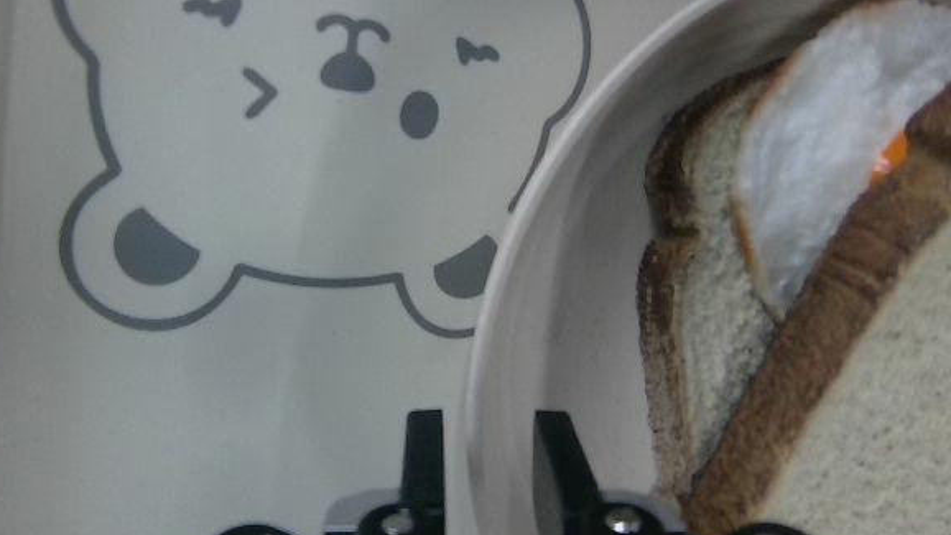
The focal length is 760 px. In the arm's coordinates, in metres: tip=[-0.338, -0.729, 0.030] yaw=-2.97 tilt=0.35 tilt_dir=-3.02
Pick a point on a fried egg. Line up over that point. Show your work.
Fried egg: at (836, 109)
Spot straight below the gripper: (488, 461)
Offset right in the picture ≈ 0.084 m
Offset up in the picture ≈ 0.071 m
Picture right, in the arm's axes = (cos(yaw), sin(yaw)) = (cos(-2.97), sin(-2.97)) = (-0.985, -0.171)
Picture up, in the arm's axes = (-sin(yaw), cos(yaw)) = (0.171, -0.985)
Move = offset right * picture right + offset up * picture up = 0.084 * (-0.985, -0.171) + 0.071 * (0.171, -0.985) = (-0.071, -0.084) m
New position = tip + move = (-0.338, -0.729) + (-0.071, -0.084) = (-0.409, -0.813) m
Length of the move = sqrt((-0.071)^2 + (-0.084)^2) = 0.110 m
Lined up already (within 0.02 m)? 0.110 >= 0.02, so no
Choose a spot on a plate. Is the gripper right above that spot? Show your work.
Plate: at (558, 348)
Spot straight below the gripper: (488, 461)
Offset right in the picture ≈ 0.028 m
Offset up in the picture ≈ 0.014 m
Picture right, in the arm's axes = (cos(yaw), sin(yaw)) = (cos(-2.97), sin(-2.97)) = (-0.985, -0.171)
Picture up, in the arm's axes = (-sin(yaw), cos(yaw)) = (0.171, -0.985)
Move = offset right * picture right + offset up * picture up = 0.028 * (-0.985, -0.171) + 0.014 * (0.171, -0.985) = (-0.025, -0.019) m
New position = tip + move = (-0.338, -0.729) + (-0.025, -0.019) = (-0.363, -0.748) m
Length of the move = sqrt((-0.025)^2 + (-0.019)^2) = 0.031 m
Lined up (within 0.02 m)? 0.031 >= 0.02, so no
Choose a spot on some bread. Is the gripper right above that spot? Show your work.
Bread: at (700, 358)
Spot straight below the gripper: (488, 461)
Offset right in the picture ≈ 0.056 m
Offset up in the picture ≈ 0.014 m
Picture right, in the arm's axes = (cos(yaw), sin(yaw)) = (cos(-2.97), sin(-2.97)) = (-0.985, -0.171)
Picture up, in the arm's axes = (-sin(yaw), cos(yaw)) = (0.171, -0.985)
Move = offset right * picture right + offset up * picture up = 0.056 * (-0.985, -0.171) + 0.014 * (0.171, -0.985) = (-0.053, -0.023) m
New position = tip + move = (-0.338, -0.729) + (-0.053, -0.023) = (-0.391, -0.752) m
Length of the move = sqrt((-0.053)^2 + (-0.023)^2) = 0.058 m
Lined up (within 0.02 m)? 0.058 >= 0.02, so no
